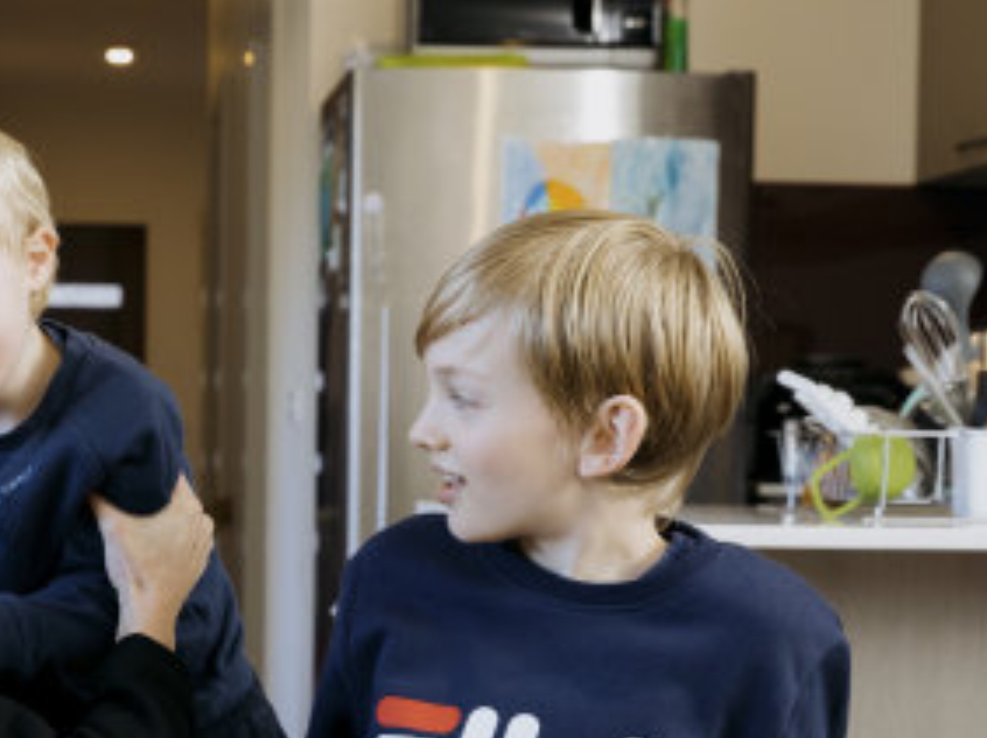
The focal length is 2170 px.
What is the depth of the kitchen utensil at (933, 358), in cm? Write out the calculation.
Endpoints: (941, 297), (944, 426)
Real size ≈ 15.5 cm
Apparent size = √((944 − 941)² + (426 − 297)²) = 129 px
Distance = focal length × real size ÷ apparent size = 2170 × 15.5 ÷ 129 = 260.7 cm
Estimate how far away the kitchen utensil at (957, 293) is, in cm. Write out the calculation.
Endpoints: (978, 257), (958, 328)
Real size ≈ 9.1 cm
Apparent size = √((978 − 958)² + (328 − 257)²) = 74 px
Distance = focal length × real size ÷ apparent size = 2170 × 9.1 ÷ 74 = 266.9 cm
